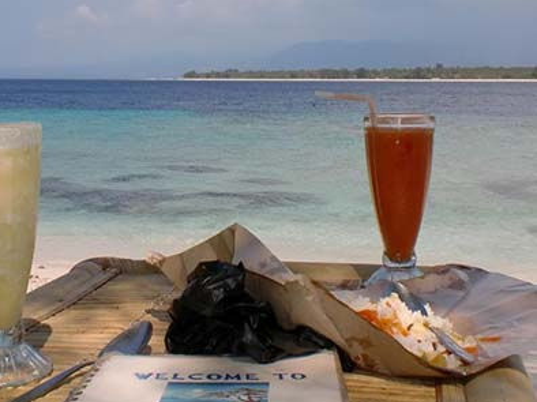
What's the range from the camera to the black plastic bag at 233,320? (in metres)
1.09m
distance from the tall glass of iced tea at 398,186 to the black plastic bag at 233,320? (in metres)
0.36m
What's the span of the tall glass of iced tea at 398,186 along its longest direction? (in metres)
0.17m
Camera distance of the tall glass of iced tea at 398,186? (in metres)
1.39m
